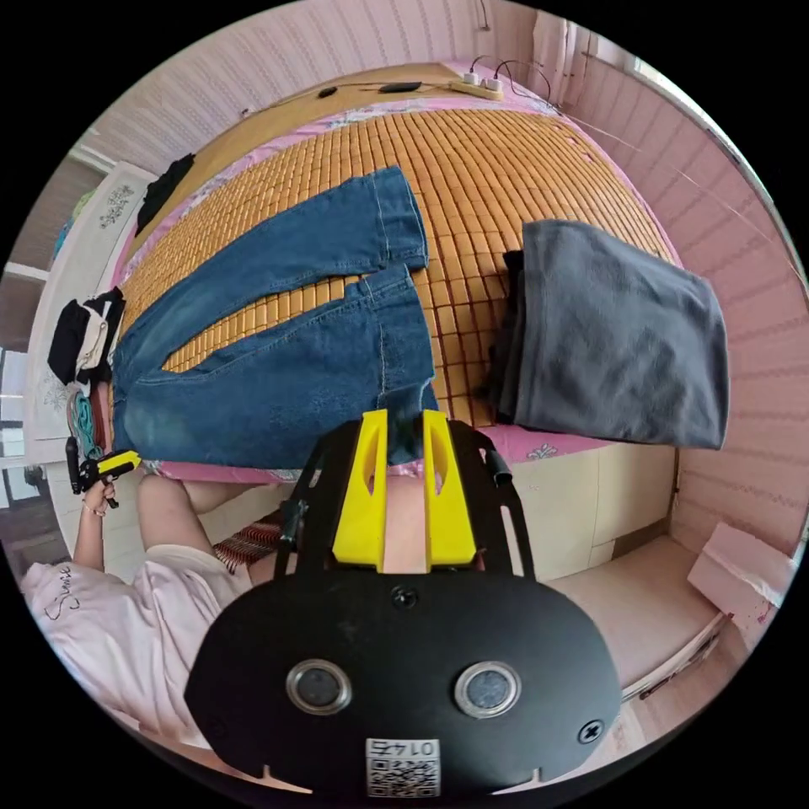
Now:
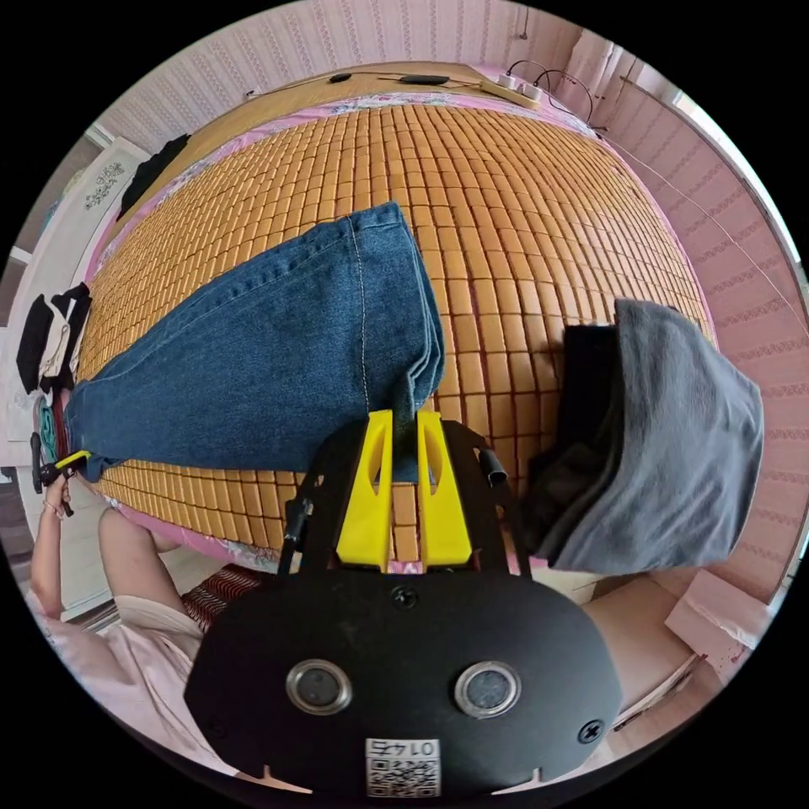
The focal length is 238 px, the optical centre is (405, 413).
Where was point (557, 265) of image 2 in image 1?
[503, 217]
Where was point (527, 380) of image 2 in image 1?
[481, 292]
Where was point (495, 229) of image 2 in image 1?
[454, 201]
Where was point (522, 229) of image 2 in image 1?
[474, 197]
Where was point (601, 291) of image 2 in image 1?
hidden
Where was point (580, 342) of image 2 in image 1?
[513, 259]
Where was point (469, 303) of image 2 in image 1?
[435, 250]
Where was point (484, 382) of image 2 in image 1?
[449, 296]
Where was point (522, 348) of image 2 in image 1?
[476, 273]
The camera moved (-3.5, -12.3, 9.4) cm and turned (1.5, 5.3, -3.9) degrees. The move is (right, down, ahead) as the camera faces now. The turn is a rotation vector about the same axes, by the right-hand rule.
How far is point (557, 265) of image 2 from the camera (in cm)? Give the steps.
In image 1: (503, 217)
Lens distortion: too large to triangulate
Estimated depth ≈ 23.0 cm
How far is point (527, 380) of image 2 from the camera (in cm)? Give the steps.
In image 1: (481, 292)
Lens distortion: too large to triangulate
Estimated depth ≈ 22.6 cm
